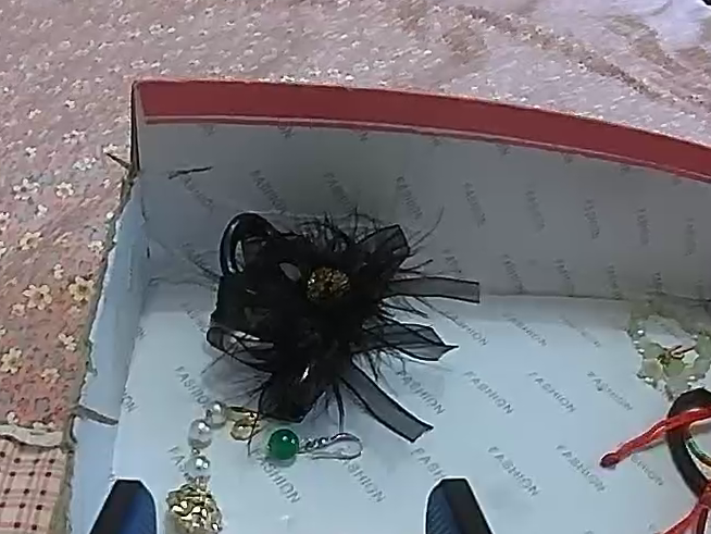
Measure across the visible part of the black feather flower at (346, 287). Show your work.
Actual size: about 7.2 cm
Edge pixels: (328, 409), (357, 215)
Size in pixels = sqrt((357 - 328)^2 + (409 - 215)^2) = 196 px
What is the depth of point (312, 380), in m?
0.209
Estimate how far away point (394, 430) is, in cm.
22.0
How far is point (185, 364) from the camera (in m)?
0.234
